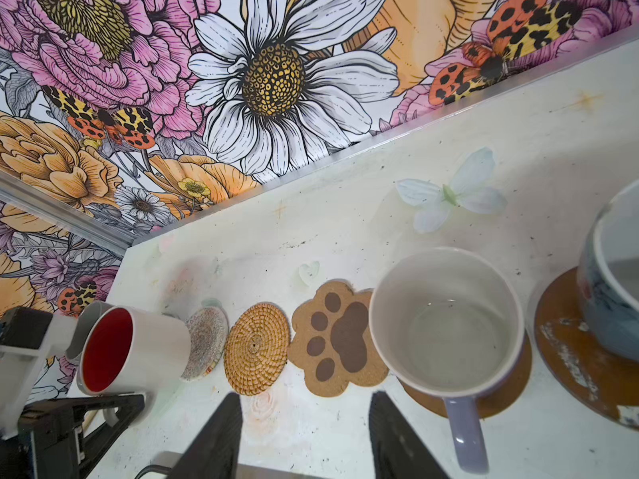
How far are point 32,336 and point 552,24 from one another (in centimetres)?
59.2

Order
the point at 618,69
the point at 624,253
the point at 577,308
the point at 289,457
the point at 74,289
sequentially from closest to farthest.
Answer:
the point at 624,253, the point at 577,308, the point at 289,457, the point at 618,69, the point at 74,289

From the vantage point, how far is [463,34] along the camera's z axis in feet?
1.094

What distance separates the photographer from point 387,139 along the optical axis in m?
0.410

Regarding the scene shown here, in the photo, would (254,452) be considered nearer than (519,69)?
Yes

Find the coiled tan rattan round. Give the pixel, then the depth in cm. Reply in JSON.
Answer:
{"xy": [257, 347], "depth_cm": 33.9}

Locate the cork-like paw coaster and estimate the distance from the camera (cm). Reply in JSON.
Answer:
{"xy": [337, 336], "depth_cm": 29.3}

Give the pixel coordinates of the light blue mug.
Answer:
[634, 311]

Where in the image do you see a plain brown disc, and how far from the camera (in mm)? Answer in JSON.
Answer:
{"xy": [510, 398], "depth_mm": 202}

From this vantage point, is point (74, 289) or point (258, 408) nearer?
point (258, 408)

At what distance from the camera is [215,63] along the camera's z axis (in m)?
0.360

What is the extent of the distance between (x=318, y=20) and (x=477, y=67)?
208 mm

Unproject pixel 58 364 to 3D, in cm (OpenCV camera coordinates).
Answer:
(-60.3, 26.8, 57.1)

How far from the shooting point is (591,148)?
268 mm

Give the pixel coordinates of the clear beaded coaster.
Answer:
[205, 344]

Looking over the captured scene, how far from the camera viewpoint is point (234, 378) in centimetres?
33.3

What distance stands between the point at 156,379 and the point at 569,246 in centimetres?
41.6

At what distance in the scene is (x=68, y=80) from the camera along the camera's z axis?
38.5 cm

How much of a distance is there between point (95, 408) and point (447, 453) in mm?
310

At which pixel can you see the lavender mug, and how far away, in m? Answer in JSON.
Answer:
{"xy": [447, 323], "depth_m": 0.240}

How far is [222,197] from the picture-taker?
0.588 meters

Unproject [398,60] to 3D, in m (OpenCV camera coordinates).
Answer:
(0.098, -0.209, 0.356)

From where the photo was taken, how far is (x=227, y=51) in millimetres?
349
